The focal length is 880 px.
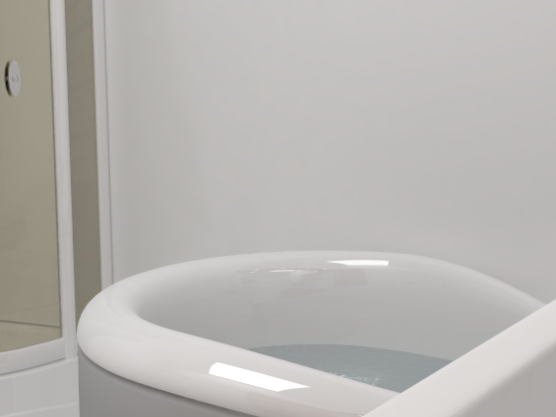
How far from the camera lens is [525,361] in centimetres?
46

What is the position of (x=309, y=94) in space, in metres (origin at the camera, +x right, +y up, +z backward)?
(0.09, 0.32, -2.46)

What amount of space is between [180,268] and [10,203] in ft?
2.53

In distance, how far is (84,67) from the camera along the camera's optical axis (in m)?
2.81

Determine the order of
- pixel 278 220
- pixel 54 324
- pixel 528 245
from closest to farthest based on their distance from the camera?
1. pixel 528 245
2. pixel 278 220
3. pixel 54 324

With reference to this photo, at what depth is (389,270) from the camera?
2207 mm

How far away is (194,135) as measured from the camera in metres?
2.72

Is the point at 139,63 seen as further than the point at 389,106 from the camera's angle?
Yes

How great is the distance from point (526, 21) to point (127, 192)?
1.42 metres

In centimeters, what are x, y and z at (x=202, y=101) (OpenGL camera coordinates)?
(-23, 33, -268)

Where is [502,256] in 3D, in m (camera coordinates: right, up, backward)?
(0.55, -0.12, -2.19)

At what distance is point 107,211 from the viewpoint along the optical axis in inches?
116

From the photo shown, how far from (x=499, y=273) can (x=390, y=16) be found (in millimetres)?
710

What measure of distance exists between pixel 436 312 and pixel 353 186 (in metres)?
0.45

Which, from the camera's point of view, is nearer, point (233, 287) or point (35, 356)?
point (233, 287)

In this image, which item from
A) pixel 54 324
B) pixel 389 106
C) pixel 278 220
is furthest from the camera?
pixel 54 324

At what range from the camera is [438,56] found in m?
2.22

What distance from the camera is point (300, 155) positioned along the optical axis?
2501 millimetres

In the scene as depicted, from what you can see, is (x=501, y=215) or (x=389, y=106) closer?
(x=501, y=215)

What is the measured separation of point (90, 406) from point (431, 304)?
0.88 m

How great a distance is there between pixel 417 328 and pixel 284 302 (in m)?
0.33

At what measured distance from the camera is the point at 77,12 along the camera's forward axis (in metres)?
2.76

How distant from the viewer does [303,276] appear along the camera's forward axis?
7.34ft
